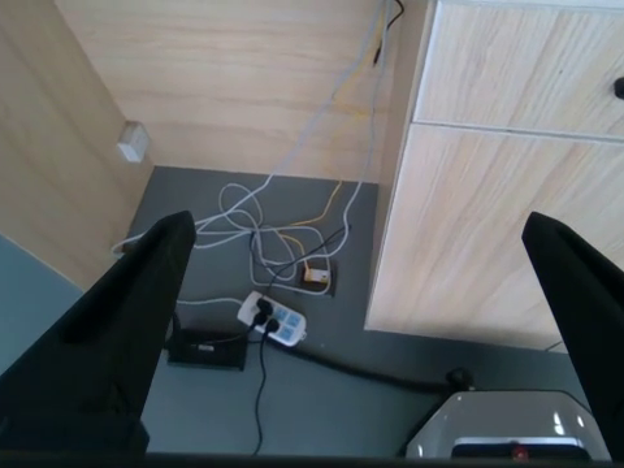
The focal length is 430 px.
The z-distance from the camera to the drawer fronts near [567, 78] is 354 millimeters.
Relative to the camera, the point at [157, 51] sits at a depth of 959 millimeters.
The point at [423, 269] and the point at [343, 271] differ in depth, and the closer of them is the point at [423, 269].
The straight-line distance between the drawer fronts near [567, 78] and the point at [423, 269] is 398 millimeters.
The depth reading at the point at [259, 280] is 1129 millimeters.
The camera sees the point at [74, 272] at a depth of 1041 millimeters.
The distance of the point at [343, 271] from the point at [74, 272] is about 642 millimeters.
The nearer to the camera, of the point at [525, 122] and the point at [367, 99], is the point at [525, 122].
